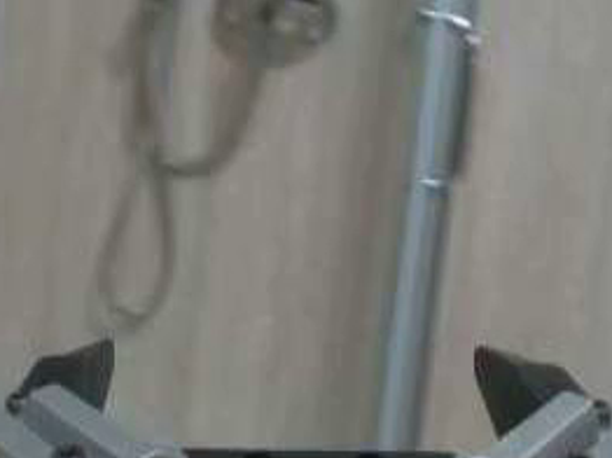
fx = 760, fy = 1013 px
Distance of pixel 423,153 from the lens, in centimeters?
82.5 cm

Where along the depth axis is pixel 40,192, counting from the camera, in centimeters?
126.3 cm

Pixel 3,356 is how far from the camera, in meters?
1.265 m

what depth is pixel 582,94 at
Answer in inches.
47.0 in

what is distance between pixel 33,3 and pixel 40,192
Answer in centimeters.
24.5 cm

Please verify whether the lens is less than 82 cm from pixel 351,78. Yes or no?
no

